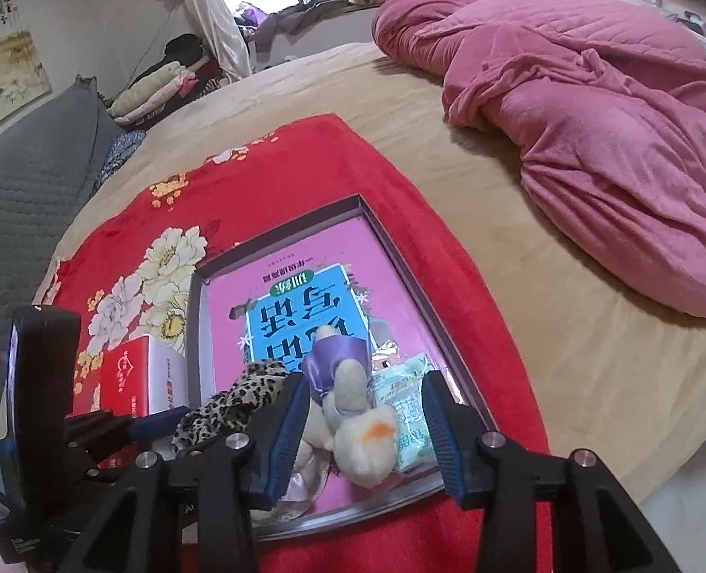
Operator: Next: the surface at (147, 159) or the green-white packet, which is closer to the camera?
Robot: The green-white packet.
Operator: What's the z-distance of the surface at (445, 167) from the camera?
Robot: The surface at (445, 167) sits about 42.0 cm away.
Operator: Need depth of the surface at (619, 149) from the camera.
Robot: Estimated at 20.1 cm.
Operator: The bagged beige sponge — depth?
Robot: I can't answer that: there isn't a bagged beige sponge in the photo.
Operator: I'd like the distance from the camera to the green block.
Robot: I can't tell, because I don't see any green block.
